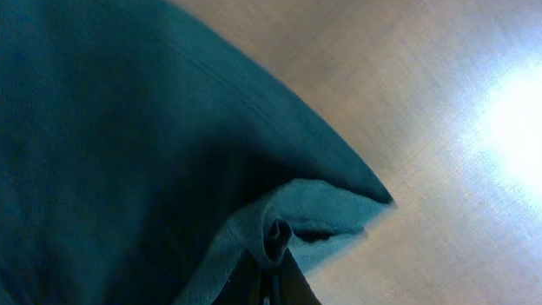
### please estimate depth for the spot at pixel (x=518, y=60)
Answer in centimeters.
approx. 14.5cm

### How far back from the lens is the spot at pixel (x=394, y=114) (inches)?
approx. 6.5in

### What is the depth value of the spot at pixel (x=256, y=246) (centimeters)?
approx. 8.7cm

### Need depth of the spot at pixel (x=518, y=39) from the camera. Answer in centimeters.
approx. 14.3cm

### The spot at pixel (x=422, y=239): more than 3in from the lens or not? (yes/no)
yes

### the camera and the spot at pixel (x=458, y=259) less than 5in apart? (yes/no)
no

